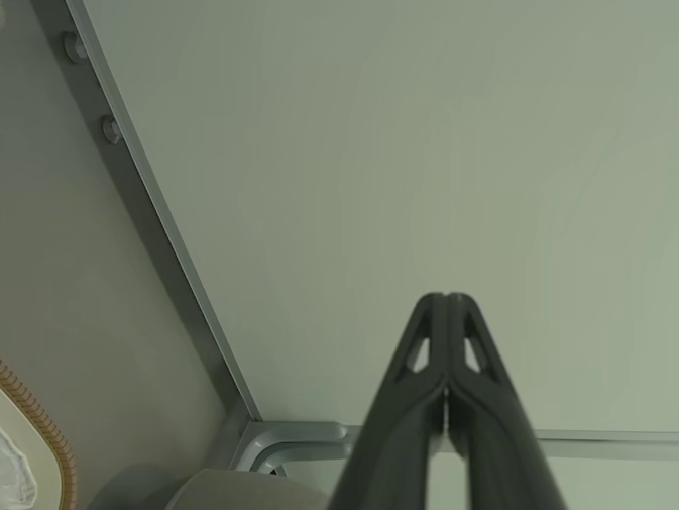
Operator: camera to point (635, 277) longer than camera to point (145, 398)?
Robot: no
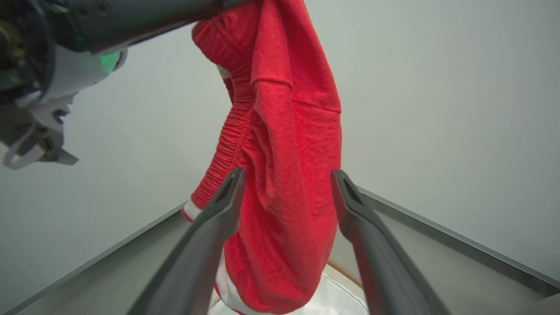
Operator: camera to point (261, 275) longer than camera to the garment located at (284, 131)?
Robot: yes
